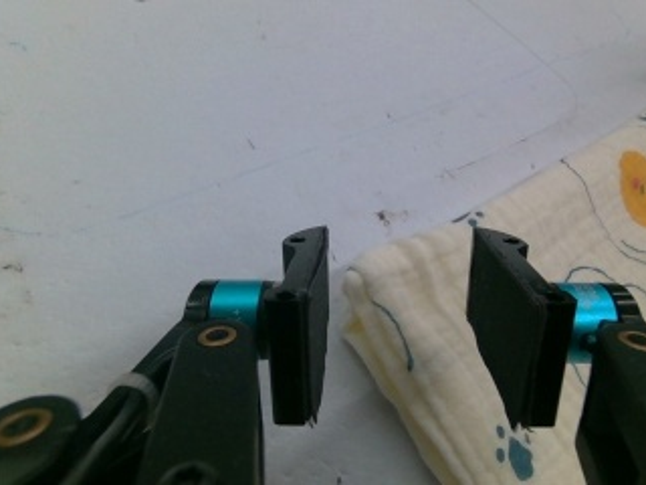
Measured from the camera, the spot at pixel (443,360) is 107 mm away.
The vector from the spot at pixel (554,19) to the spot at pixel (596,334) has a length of 302 mm.
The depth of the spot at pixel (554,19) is 289 mm.
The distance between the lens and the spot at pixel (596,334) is 67 mm.
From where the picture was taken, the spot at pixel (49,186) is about 144 mm away.
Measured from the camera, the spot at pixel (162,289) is 132 mm away.
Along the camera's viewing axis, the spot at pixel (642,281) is 166 mm out.
